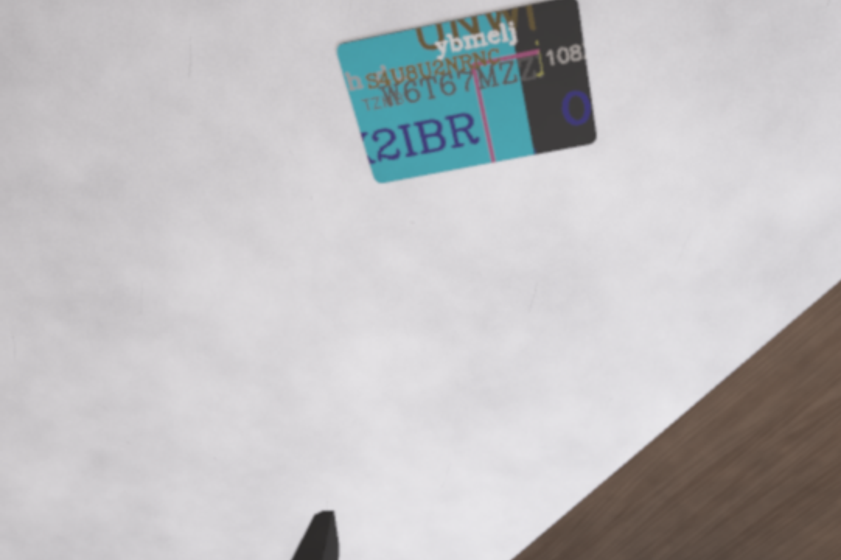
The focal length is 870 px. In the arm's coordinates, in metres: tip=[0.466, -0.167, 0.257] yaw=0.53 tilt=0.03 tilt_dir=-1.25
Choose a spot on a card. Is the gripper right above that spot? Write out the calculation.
Card: at (471, 91)
Going straight down, the gripper lands at: (532, 62)
Error right in the image ≈ -0.022 m
Error up in the image ≈ -0.010 m
Image right, in the arm's axes = (cos(yaw), sin(yaw)) = (cos(0.53), sin(0.53)) = (0.863, 0.506)
Image up, in the arm's axes = (-sin(yaw), cos(yaw)) = (-0.506, 0.863)
Move = error right × image right + error up × image up = -0.022 × (0.863, 0.506) + (-0.010) × (-0.506, 0.863) = (-0.014, -0.020) m
Target = tip + move = (0.466, -0.167) + (-0.014, -0.020) = (0.452, -0.187) m
Distance to move = √((-0.014)² + (-0.020)²) = 0.024 m
Lined up (within 0.02 m)? 0.024 ≥ 0.02, so no
